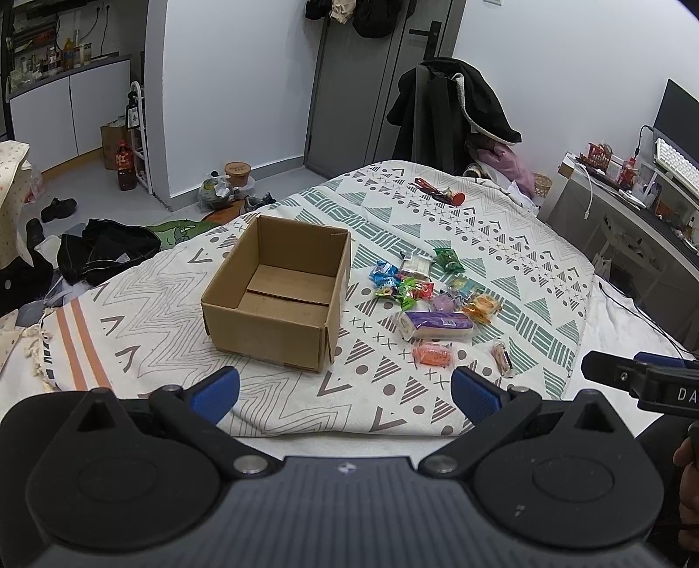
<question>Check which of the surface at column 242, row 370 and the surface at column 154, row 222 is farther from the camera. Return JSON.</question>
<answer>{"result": "surface at column 154, row 222"}</answer>
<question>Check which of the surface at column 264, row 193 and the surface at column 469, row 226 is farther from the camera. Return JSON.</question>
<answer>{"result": "surface at column 264, row 193"}</answer>
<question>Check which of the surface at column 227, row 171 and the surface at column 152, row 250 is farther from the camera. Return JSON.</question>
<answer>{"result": "surface at column 227, row 171"}</answer>
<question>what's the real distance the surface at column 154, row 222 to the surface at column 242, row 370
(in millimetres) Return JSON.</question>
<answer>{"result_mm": 1295}</answer>
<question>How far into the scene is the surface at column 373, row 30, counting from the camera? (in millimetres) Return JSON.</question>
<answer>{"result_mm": 1166}</answer>
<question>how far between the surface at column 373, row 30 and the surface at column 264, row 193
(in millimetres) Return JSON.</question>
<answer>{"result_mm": 1031}</answer>
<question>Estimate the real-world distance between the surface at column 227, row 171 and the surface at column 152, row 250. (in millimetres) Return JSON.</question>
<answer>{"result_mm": 633}</answer>
